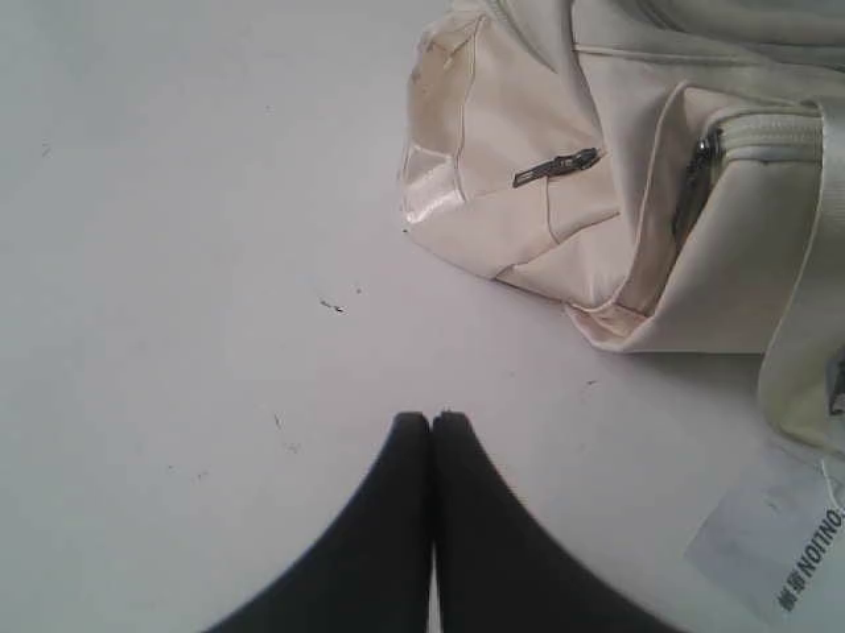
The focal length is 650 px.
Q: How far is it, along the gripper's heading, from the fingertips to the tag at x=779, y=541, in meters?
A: Looks like 0.080 meters.
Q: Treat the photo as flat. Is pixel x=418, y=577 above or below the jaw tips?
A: Pixel x=418, y=577 appears below the jaw tips in the photo.
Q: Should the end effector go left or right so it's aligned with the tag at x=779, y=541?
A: Confirmed: right.
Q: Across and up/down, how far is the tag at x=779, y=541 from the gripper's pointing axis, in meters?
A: The gripper should go 0.122 meters to the right and 0.089 meters down.
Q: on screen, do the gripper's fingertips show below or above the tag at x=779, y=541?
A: In the frame, the gripper's fingertips are above the tag at x=779, y=541.
